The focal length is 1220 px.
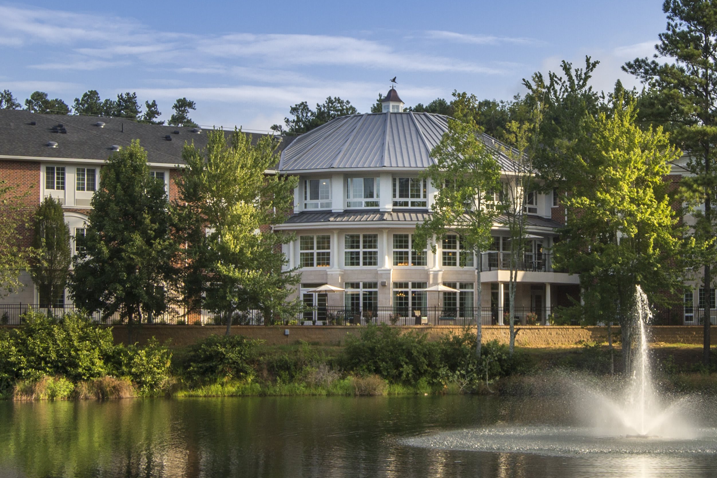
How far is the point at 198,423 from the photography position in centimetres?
3239

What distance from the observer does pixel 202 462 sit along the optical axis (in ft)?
76.7

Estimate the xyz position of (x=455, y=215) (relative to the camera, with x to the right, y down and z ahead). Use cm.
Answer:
(387, -93, 4848)

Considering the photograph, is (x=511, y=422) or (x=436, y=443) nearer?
(x=436, y=443)

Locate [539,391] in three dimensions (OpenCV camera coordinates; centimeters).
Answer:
(649, 547, 4357)

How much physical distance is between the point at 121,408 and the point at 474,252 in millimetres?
19561

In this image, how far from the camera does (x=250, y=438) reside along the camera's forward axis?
28.1 meters

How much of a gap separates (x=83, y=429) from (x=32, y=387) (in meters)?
11.7

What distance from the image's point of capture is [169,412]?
36.5 metres

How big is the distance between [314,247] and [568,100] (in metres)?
15.9

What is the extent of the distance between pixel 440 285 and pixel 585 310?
44.8 feet

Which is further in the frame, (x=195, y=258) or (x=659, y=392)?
(x=195, y=258)

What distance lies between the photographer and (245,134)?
57.5m

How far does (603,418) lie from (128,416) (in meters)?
13.4

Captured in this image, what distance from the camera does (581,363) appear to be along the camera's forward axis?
1862 inches

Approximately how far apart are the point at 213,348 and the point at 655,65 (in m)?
21.1

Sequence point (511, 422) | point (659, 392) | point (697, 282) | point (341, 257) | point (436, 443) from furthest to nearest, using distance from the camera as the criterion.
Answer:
point (341, 257) → point (697, 282) → point (659, 392) → point (511, 422) → point (436, 443)

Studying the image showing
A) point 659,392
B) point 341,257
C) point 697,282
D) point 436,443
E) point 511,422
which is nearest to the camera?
point 436,443

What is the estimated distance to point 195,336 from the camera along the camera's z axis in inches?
1987

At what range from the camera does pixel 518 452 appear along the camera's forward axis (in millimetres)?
24924

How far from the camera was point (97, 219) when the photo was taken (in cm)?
5153

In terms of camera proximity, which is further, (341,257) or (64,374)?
(341,257)

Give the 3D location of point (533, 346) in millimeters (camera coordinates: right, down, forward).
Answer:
(7224, 4443, 49984)
